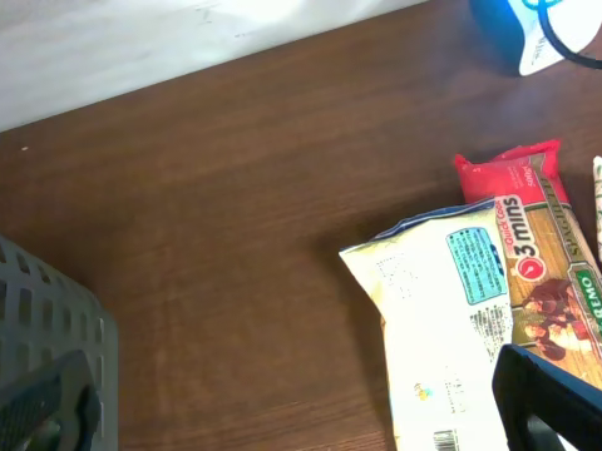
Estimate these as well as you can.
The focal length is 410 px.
how far is the spot at pixel [380, 88] from the spot at pixel [442, 87] in real life
[a] 14 cm [b] 3 cm [c] 7 cm [d] 31 cm
Answer:
c
Estimate, in the real 3D scene, the distance from the spot at pixel [83, 262] to the spot at pixel [109, 183].
[a] 6 cm [b] 9 cm
Answer:
b
Say the depth of the spot at pixel [442, 87].
[a] 147 cm [b] 81 cm [c] 44 cm [d] 267 cm
Answer:
c
depth from camera for the spot at pixel [360, 234]
[a] 207 cm [b] 40 cm [c] 69 cm [d] 119 cm
Answer:
b
How long would a straight line from the spot at pixel [360, 234] to the spot at pixel [478, 62] be?
[a] 6 cm [b] 15 cm [c] 10 cm [d] 24 cm
Answer:
d
